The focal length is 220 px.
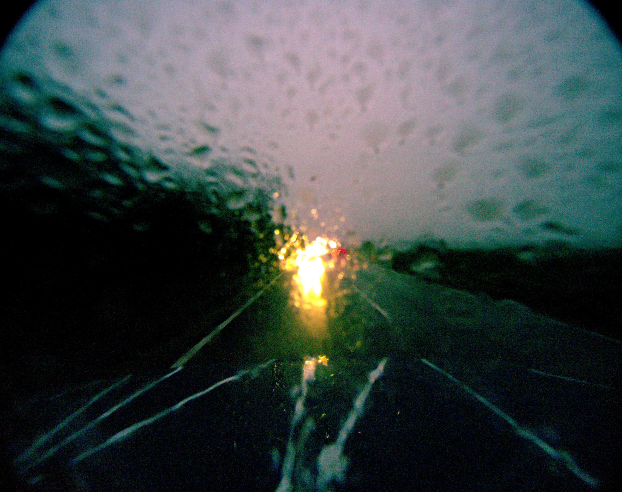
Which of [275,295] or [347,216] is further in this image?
[275,295]

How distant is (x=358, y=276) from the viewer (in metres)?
12.1

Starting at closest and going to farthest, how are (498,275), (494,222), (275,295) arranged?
(494,222) → (275,295) → (498,275)

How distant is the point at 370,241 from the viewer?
249 cm

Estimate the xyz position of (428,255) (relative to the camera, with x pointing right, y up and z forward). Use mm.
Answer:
(9649, -531, 18050)

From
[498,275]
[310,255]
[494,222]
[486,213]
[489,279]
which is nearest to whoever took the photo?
[494,222]

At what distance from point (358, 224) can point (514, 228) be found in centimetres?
140

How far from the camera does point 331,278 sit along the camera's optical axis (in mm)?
10956

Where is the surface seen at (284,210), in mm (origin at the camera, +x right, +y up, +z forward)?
(-3086, 4251, 24728)

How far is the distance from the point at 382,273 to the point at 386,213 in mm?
11664

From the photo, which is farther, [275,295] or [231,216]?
[231,216]

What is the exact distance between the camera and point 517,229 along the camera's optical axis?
6.13 feet

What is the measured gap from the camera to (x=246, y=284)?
1080cm

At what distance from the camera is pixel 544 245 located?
6.06 feet

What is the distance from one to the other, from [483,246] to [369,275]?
10.7m

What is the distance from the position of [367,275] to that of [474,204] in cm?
1080

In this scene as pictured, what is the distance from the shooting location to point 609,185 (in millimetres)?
1403

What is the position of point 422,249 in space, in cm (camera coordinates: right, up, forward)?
(899, -6, 1784)

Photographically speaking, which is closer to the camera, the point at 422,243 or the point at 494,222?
the point at 494,222

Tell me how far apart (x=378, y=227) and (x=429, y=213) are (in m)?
0.52

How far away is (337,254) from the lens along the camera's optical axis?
32.9m

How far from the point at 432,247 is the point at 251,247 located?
21642 millimetres

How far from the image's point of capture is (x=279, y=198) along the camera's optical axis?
86.3 feet
